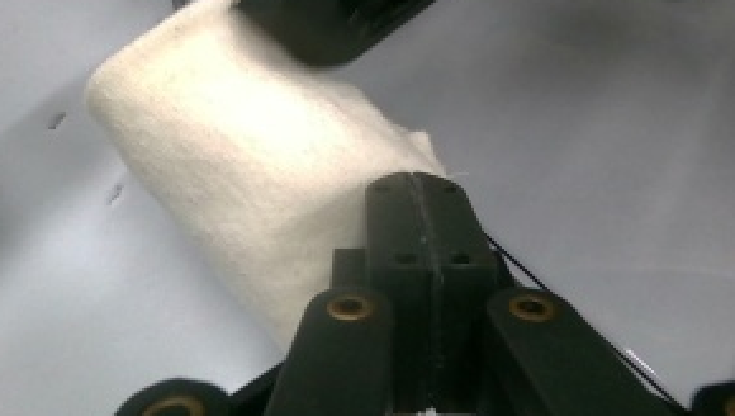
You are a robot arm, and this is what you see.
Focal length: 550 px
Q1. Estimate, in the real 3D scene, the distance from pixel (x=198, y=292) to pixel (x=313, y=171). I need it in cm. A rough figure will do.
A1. About 5 cm apart.

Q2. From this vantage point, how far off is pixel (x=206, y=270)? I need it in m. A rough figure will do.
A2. Pixel (x=206, y=270) sits about 0.12 m away.

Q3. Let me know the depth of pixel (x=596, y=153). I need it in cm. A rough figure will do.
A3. Approximately 16 cm.

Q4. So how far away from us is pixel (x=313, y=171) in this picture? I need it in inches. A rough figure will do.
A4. Close to 3 in.

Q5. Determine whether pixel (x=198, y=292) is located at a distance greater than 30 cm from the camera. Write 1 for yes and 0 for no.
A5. 0

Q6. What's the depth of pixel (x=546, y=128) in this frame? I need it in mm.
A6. About 158 mm.

